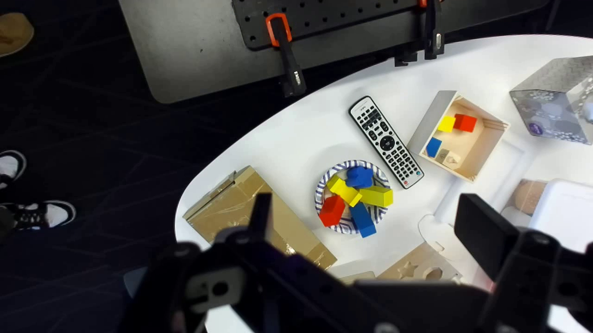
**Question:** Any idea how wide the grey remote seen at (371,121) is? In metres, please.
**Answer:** The span of the grey remote seen at (371,121) from edge to edge is 0.050 metres.

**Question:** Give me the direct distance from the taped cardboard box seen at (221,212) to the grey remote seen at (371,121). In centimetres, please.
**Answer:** The taped cardboard box seen at (221,212) and the grey remote seen at (371,121) sit about 32.6 centimetres from each other.

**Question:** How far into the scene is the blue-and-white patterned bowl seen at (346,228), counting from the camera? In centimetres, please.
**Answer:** From the lens, the blue-and-white patterned bowl seen at (346,228) is about 67.7 centimetres away.

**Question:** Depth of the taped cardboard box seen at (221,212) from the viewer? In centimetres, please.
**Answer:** Looking through the camera, the taped cardboard box seen at (221,212) is about 61.3 centimetres away.

